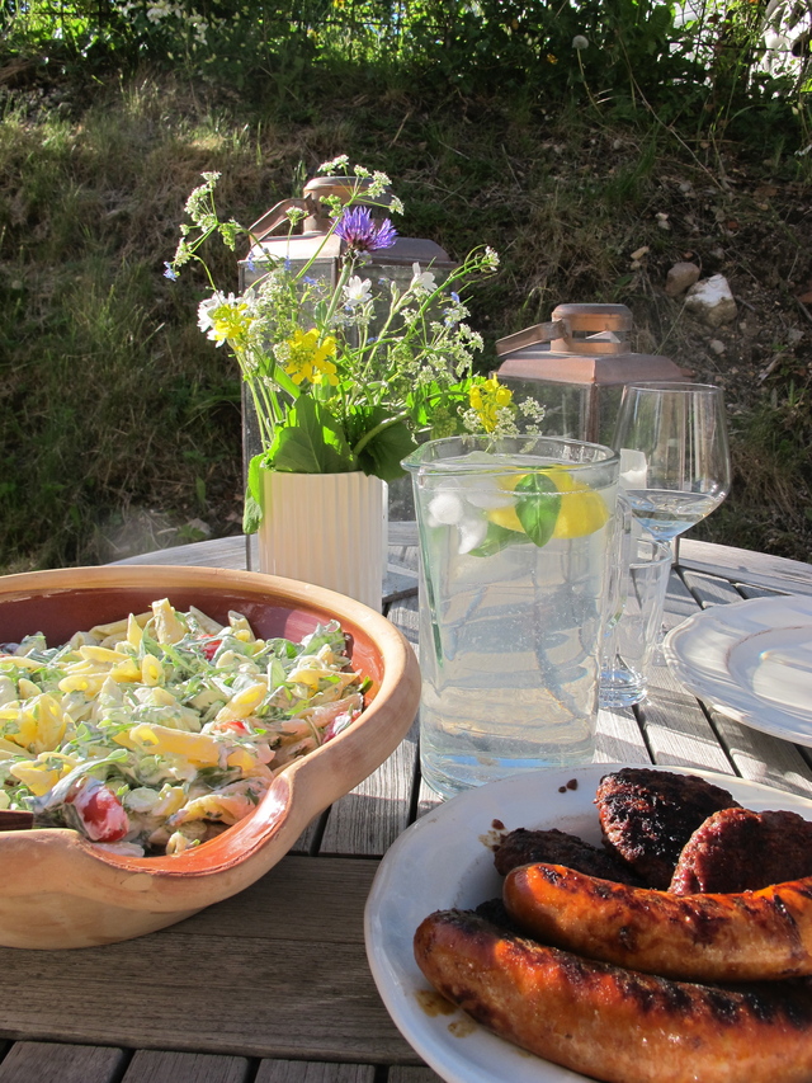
depth of the white ceramic vase at (325, 531)
[centimeters] Reply in plain English.
I'd say 107.5 centimeters.
depth of the grilled meat patty at (561, 855)
[centimeters] Reply in plain English.
I'd say 73.6 centimeters.
depth of the wine glass at (673, 455)
[centimeters] Reply in plain English.
I'd say 99.1 centimeters.
depth of the copper lantern at (579, 368)
[centimeters] Reply in plain English.
I'd say 117.5 centimeters.
